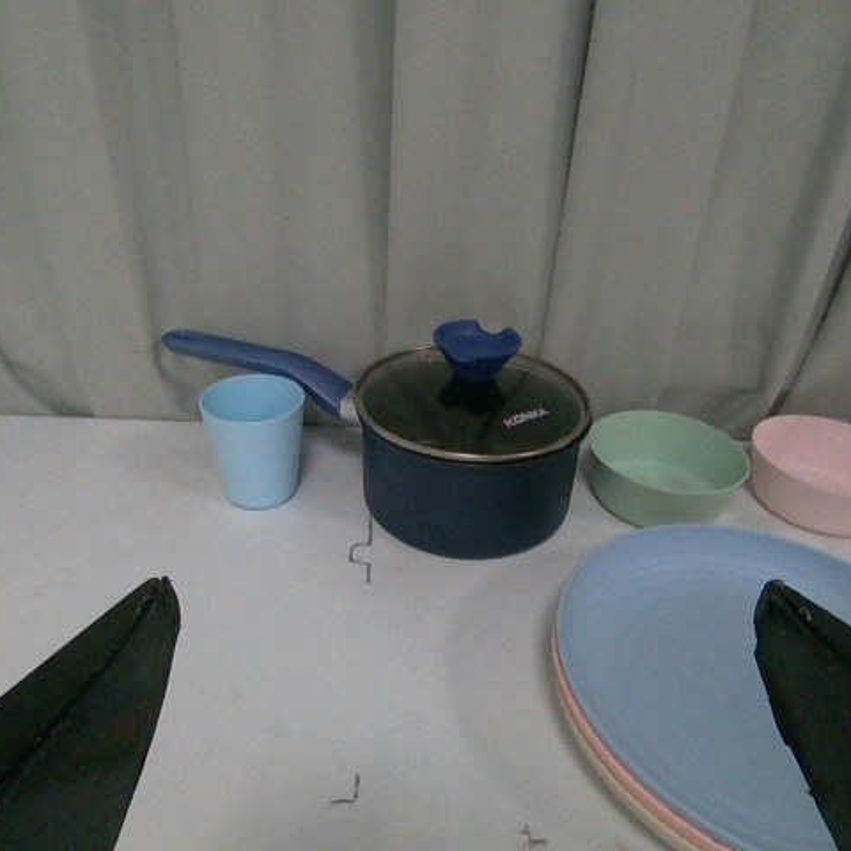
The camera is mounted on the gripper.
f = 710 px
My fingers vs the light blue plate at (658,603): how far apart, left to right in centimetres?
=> right: 16.4
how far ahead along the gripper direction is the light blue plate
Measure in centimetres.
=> 25.7
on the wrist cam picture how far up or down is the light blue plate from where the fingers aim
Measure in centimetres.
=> down: 24.7
